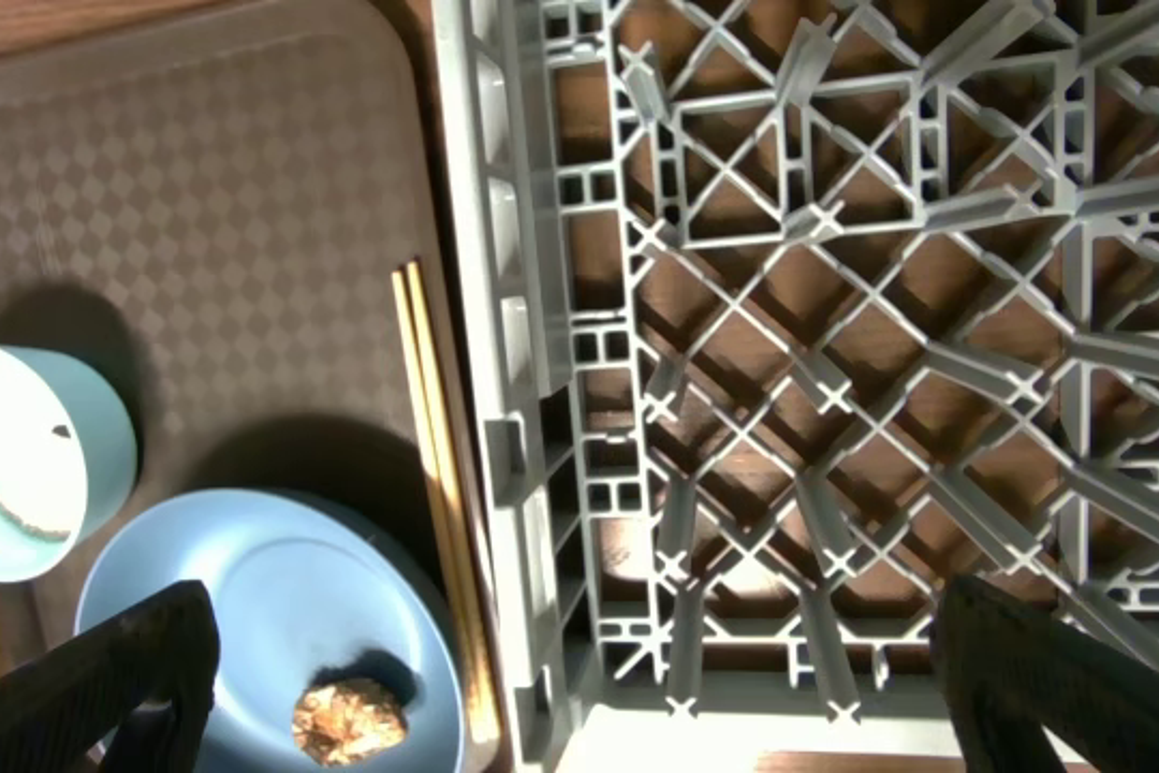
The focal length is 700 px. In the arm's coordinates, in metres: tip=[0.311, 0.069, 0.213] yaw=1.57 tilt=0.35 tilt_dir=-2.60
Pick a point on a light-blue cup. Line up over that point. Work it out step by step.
Light-blue cup: pixel (16, 428)
Spot straight below the gripper: (672, 399)
Error right in the picture ≈ -0.346 m
Error up in the picture ≈ -0.028 m
Picture right, in the arm's axes = (cos(yaw), sin(yaw)) = (cos(1.57), sin(1.57)) = (0.001, 1.000)
Picture up, in the arm's axes = (-sin(yaw), cos(yaw)) = (-1.000, 0.001)
Move = error right × picture right + error up × picture up = -0.346 × (0.001, 1.000) + (-0.028) × (-1.000, 0.001) = (0.028, -0.346) m
Target = tip + move = (0.311, 0.069) + (0.028, -0.346) = (0.339, -0.277) m
Distance to move = √(0.028² + (-0.346)²) = 0.347 m
Already lined up (within 0.02 m)? 0.347 ≥ 0.02, so no
